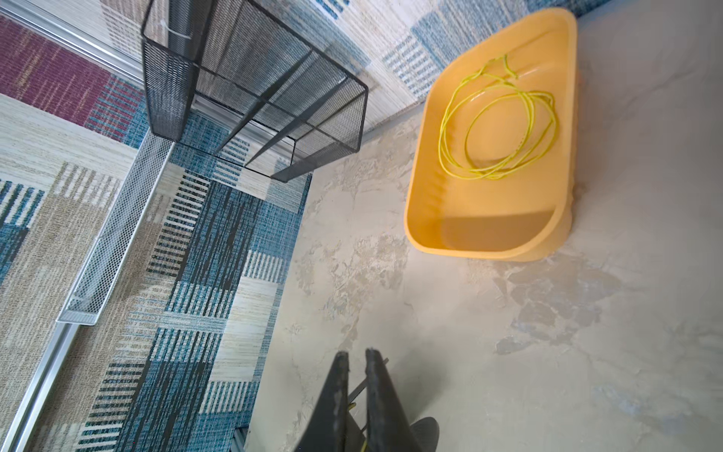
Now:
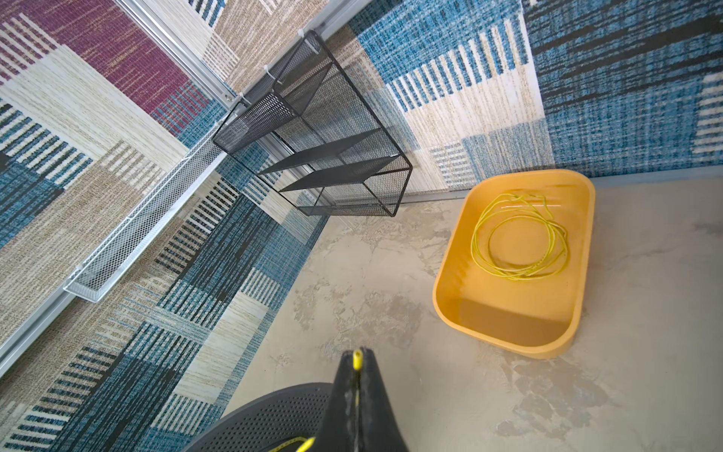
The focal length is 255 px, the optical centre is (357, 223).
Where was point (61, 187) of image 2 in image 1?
[24, 226]
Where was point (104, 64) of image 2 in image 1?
[12, 86]
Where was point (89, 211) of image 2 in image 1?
[62, 242]
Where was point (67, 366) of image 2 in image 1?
[101, 383]
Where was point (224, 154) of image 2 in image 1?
[173, 143]
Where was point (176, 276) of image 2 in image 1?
[174, 279]
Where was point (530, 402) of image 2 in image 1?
[529, 311]
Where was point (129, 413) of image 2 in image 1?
[175, 407]
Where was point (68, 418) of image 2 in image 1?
[121, 424]
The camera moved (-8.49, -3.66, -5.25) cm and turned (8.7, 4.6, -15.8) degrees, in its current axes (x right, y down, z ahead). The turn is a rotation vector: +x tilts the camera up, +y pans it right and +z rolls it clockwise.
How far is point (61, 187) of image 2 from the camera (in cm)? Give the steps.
In image 1: (24, 226)
Lens distortion: small
Without the rotation = (24, 226) rotated by (-8.7, -4.6, 15.8) degrees = (-24, 163)
Disparity in x = -24 - 61 = -85 px
Pixels from centre = -24 - 357 = -381 px
Depth = (focal length · move right - pixels from centre · move ahead) / disparity = (255 · (-8.49) - (-381) · (-5.25)) / (-85) = (-2164.95 - 2000.25) / (-85) = -4165.2 / (-85) = 49.0 cm
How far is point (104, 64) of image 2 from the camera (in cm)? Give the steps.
In image 1: (12, 86)
Lens distortion: small, but non-square pixels can throw off triangulation
Estimated depth ≈ 53.0 cm
